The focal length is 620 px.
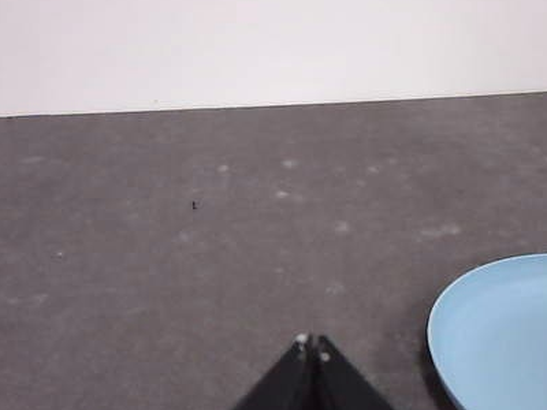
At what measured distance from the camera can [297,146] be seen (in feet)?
2.147

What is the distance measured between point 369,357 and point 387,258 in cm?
11.3

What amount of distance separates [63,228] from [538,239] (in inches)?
14.54

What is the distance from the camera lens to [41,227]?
50.3 centimetres

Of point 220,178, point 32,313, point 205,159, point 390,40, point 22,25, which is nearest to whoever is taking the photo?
point 32,313

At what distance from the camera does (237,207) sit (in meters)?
0.528

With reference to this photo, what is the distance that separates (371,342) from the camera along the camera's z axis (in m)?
0.360

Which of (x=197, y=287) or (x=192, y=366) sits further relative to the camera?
(x=197, y=287)

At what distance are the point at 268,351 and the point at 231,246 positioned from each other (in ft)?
0.416

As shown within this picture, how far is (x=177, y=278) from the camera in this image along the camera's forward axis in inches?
16.94

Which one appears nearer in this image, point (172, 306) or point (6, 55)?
point (172, 306)

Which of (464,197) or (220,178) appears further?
(220,178)

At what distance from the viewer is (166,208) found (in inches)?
20.88

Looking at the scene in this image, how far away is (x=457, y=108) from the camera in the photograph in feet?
2.490

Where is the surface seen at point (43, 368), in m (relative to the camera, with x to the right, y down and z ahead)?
(-0.127, 0.090, 0.349)

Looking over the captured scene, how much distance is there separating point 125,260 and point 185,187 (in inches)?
5.02

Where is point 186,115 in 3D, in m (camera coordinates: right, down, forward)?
(-0.103, -0.107, 0.755)

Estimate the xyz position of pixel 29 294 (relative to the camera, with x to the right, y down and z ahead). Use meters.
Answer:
(-0.159, 0.059, 0.417)

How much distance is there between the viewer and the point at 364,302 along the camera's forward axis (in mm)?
397

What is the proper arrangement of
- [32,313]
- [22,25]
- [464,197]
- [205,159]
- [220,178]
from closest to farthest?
1. [32,313]
2. [464,197]
3. [220,178]
4. [205,159]
5. [22,25]

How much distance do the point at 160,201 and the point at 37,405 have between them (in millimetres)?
244

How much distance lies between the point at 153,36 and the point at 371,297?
46.8cm

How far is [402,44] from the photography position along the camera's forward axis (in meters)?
0.772
